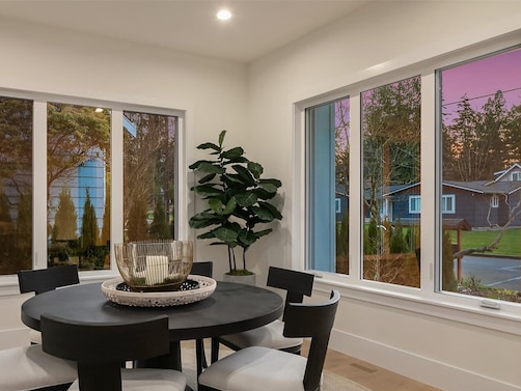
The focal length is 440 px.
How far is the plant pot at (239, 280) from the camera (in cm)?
445.7
